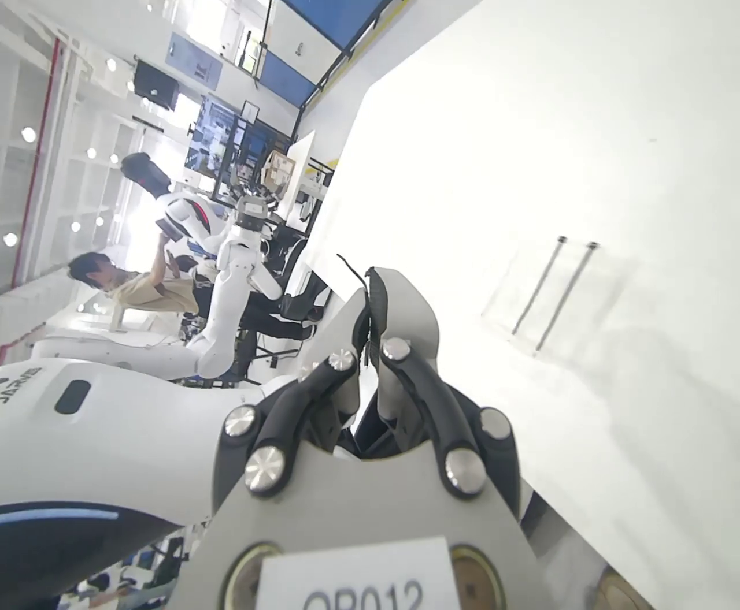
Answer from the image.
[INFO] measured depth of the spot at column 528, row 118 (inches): 12
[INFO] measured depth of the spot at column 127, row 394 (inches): 15
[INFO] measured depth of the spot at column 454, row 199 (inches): 15
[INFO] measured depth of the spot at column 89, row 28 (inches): 134
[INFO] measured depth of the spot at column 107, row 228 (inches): 191
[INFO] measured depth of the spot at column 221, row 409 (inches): 18
